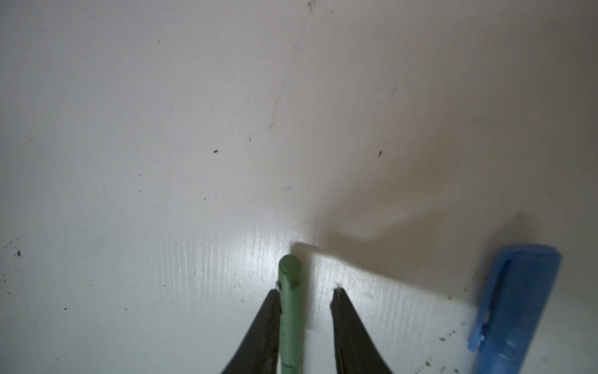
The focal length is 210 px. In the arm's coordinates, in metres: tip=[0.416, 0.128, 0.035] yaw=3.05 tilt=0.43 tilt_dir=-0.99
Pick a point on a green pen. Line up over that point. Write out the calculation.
Green pen: pixel (290, 281)
Spot straight below the gripper: (315, 271)
Offset right in the image ≈ -0.013 m
Offset up in the image ≈ -0.004 m
Image right, in the arm's axes = (cos(yaw), sin(yaw)) = (cos(3.05), sin(3.05)) = (-0.996, 0.091)
Image up, in the arm's axes = (-sin(yaw), cos(yaw)) = (-0.091, -0.996)
Move = offset right × image right + offset up × image up = -0.013 × (-0.996, 0.091) + (-0.004) × (-0.091, -0.996) = (0.013, 0.003) m
Goal = tip + move = (0.416, 0.128) + (0.013, 0.003) = (0.429, 0.131) m
Length of the move = √(0.013² + 0.003²) = 0.013 m
Lined up to begin with (within 0.02 m)? 0.013 < 0.02, so yes
